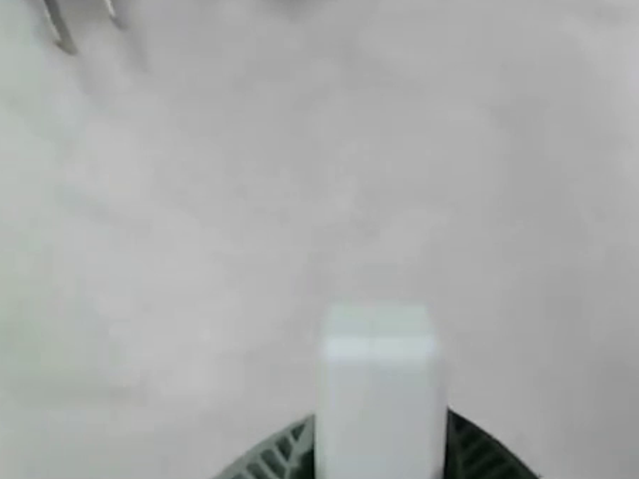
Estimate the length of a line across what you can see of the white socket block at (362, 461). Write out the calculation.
True span ~ 2.1 cm
Edge pixels: (315, 461), (443, 461)
Apparent span = 443 - 315 = 128 px
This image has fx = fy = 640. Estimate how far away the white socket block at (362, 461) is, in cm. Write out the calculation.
Distance = focal length * true span / apparent span = 640 * 2.1 / 128 = 10.5 cm
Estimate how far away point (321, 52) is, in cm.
13.8
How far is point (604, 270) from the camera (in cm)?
14.3
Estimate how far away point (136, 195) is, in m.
0.149
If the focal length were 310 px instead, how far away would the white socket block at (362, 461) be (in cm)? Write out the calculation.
Distance = focal length * true span / apparent span = 310 * 2.1 / 128 = 5.1 cm
